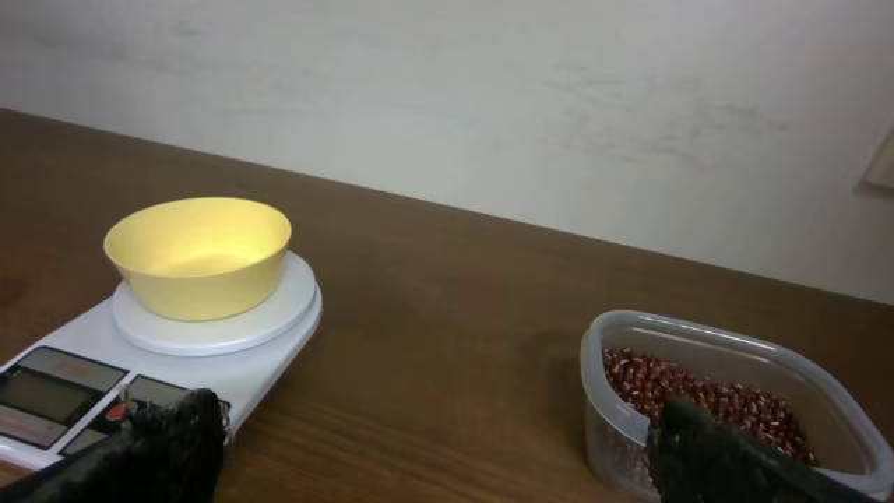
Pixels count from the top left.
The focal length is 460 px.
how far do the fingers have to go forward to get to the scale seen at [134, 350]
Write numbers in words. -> seventeen centimetres
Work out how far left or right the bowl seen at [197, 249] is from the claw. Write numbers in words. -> left twenty centimetres
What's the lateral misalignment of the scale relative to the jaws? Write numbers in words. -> left twenty-one centimetres
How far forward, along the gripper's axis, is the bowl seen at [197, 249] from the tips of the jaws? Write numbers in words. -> twenty-six centimetres
